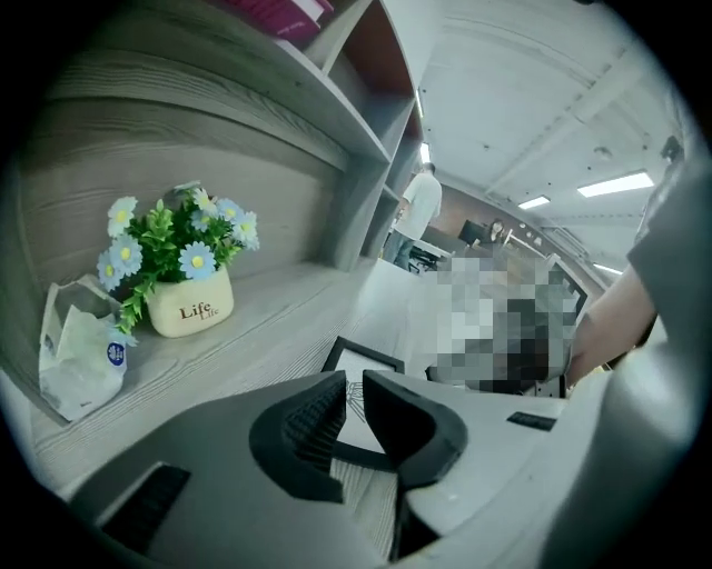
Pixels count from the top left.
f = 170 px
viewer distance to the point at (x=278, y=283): 34.2 centimetres
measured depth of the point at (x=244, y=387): 14.5 centimetres
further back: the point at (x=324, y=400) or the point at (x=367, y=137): The point at (x=367, y=137)
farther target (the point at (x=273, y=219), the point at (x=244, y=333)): The point at (x=273, y=219)
